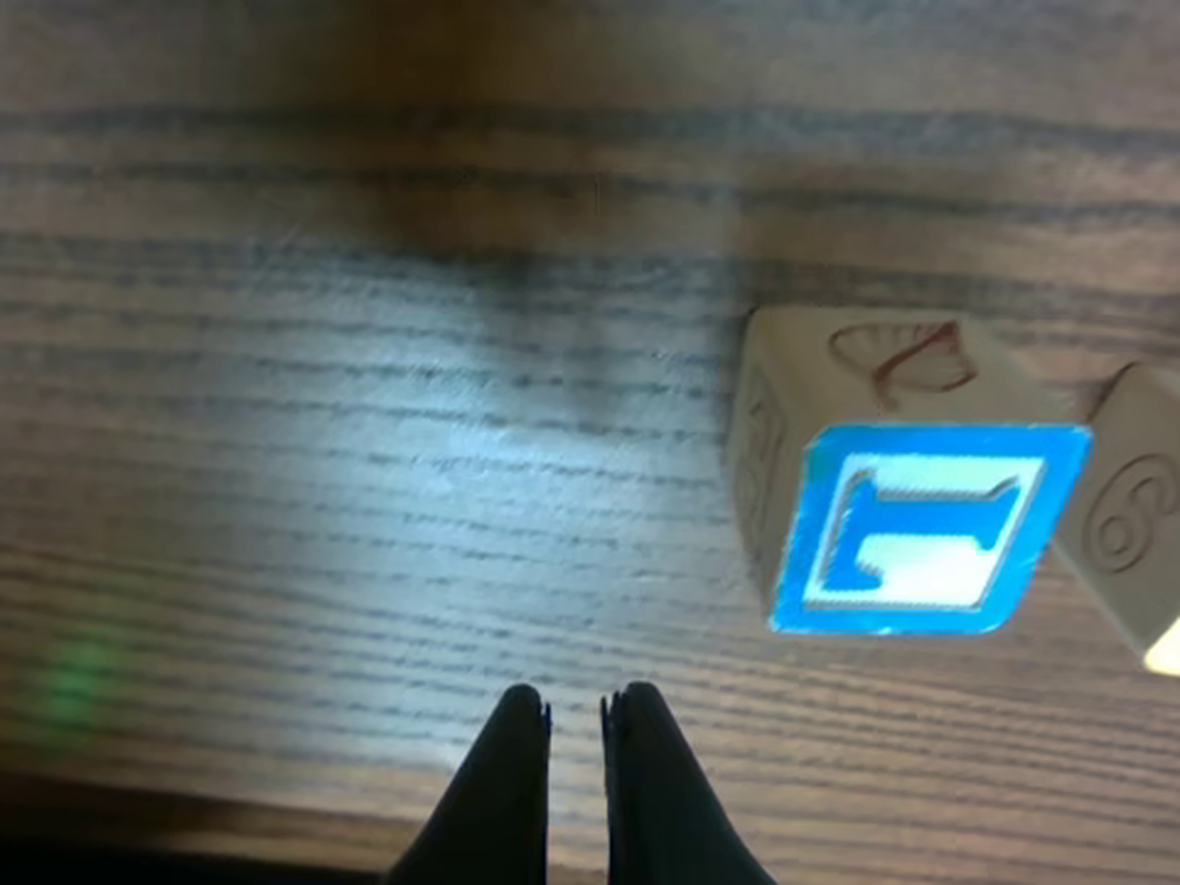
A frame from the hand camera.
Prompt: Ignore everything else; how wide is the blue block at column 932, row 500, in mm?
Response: Around 29 mm across.

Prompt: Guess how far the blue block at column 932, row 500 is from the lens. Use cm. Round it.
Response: It's 9 cm away.

